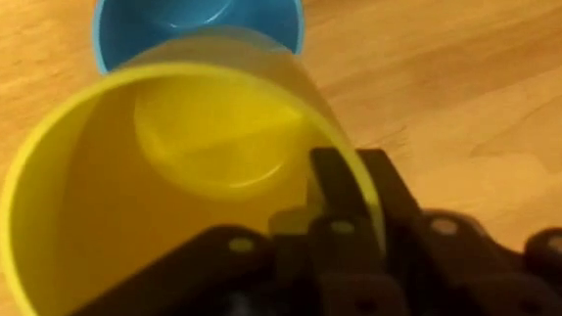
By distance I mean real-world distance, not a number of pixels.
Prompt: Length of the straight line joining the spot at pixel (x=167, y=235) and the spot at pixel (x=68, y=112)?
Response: Roughly 73mm

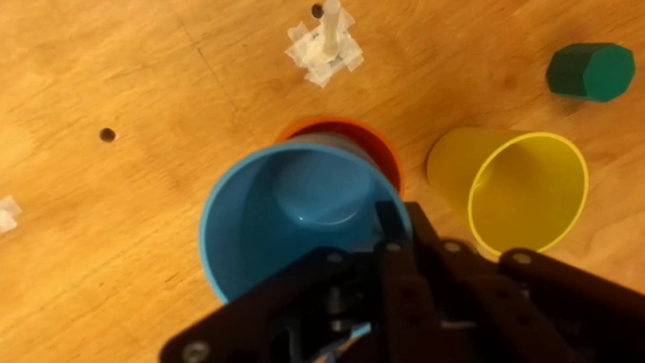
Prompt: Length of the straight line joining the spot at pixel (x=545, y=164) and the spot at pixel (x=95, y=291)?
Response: Roughly 329mm

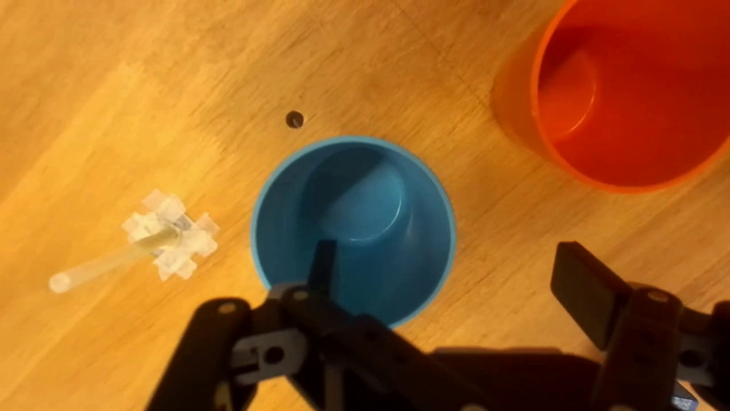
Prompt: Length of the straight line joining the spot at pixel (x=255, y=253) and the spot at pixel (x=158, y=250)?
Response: Roughly 122mm

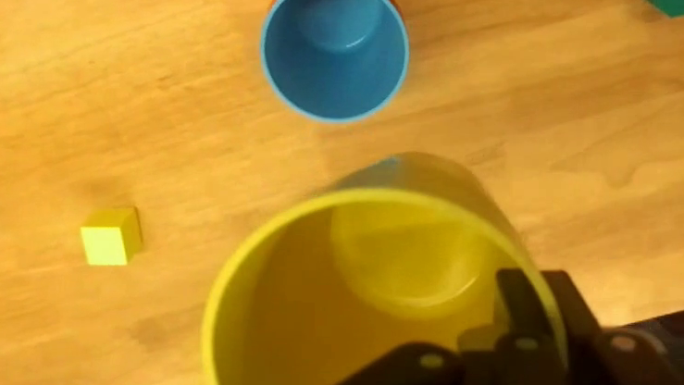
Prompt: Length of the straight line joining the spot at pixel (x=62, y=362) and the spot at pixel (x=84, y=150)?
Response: Roughly 225mm

